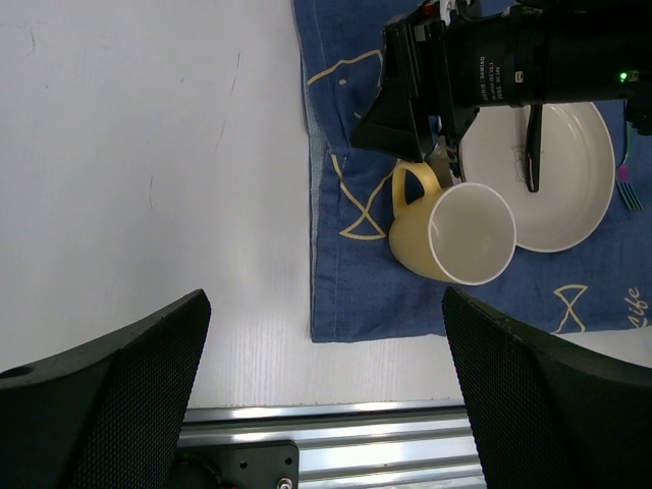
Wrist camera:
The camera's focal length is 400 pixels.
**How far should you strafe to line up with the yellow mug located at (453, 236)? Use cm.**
right: 11.8 cm

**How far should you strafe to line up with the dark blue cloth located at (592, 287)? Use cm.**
right: 30.7 cm

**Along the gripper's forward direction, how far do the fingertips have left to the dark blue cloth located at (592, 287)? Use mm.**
167 mm

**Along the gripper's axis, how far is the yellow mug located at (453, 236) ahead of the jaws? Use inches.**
6.2 in

